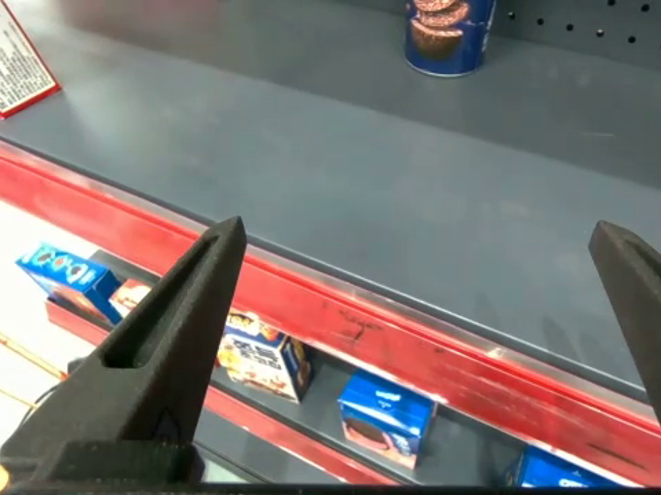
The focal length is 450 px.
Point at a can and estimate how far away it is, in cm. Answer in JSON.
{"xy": [448, 22], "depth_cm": 35.3}
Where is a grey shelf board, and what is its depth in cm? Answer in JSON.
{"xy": [245, 107], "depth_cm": 36.5}
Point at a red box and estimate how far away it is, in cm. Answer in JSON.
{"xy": [0, 74], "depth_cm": 32.4}
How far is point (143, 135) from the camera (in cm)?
33.9
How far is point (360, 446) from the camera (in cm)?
55.1
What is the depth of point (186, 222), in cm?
28.7
